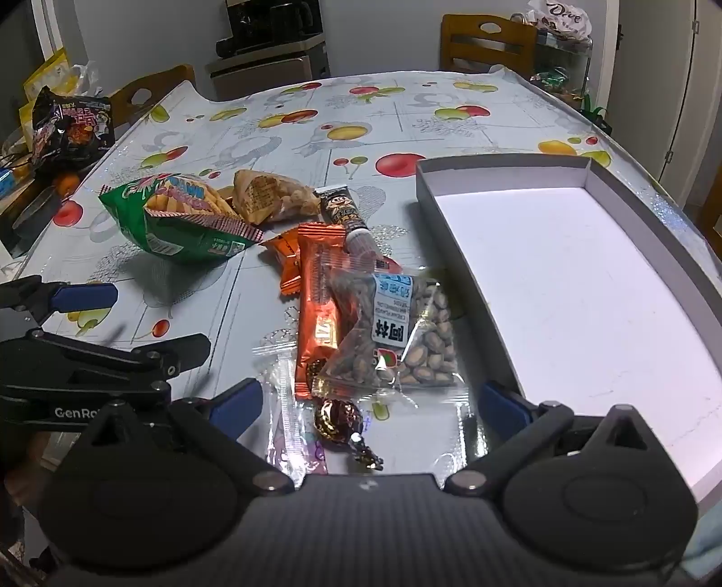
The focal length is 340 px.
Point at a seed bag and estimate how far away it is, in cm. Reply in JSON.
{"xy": [406, 334], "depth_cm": 18.2}
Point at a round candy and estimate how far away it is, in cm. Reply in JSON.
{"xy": [340, 418], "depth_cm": 15.9}
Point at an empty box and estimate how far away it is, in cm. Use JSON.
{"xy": [564, 289], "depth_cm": 21.0}
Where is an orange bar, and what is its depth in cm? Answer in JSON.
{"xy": [316, 307], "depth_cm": 20.0}
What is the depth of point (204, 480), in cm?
5.0
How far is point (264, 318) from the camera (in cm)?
22.5
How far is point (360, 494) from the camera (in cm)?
5.3
